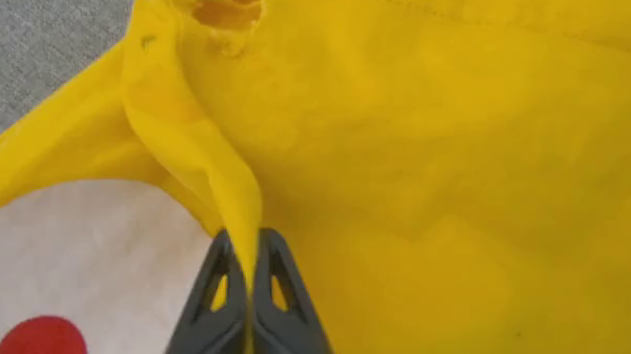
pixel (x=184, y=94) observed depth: 111 mm
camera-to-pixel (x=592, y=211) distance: 136 mm
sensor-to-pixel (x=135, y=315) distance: 115 mm
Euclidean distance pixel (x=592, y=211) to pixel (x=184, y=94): 102 mm
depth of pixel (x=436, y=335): 126 mm
